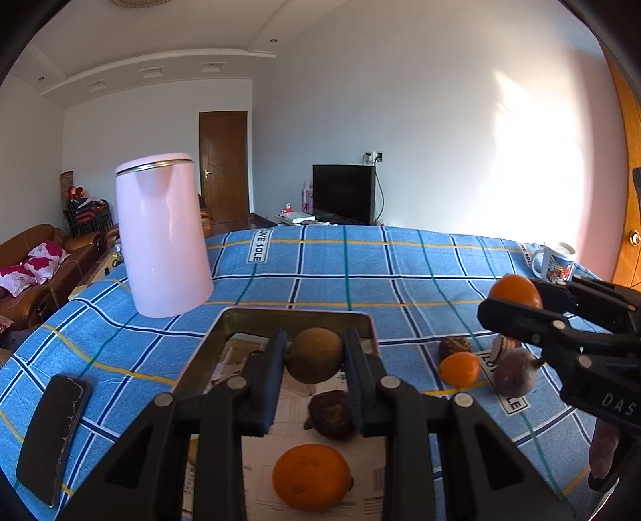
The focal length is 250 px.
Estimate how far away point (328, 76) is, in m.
1.80
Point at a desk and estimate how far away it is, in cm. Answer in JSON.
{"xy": [360, 265], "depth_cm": 41.5}
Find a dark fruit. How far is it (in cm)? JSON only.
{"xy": [331, 414], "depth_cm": 15.1}
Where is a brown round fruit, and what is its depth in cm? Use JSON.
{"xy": [315, 354], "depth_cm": 10.4}
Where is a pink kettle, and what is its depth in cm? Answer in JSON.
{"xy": [162, 237], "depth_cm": 26.5}
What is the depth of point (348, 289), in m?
0.37
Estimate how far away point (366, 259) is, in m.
0.42
